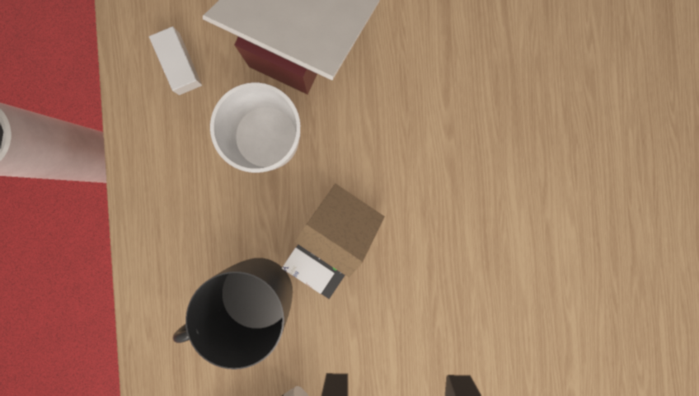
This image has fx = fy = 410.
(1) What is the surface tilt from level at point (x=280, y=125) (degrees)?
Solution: 0
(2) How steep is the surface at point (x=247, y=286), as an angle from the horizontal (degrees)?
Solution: 0
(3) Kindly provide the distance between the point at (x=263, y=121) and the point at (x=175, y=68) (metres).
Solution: 0.115
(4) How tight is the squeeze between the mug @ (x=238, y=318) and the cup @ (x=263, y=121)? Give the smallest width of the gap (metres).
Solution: 0.097
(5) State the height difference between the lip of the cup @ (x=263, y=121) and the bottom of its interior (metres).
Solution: 0.067
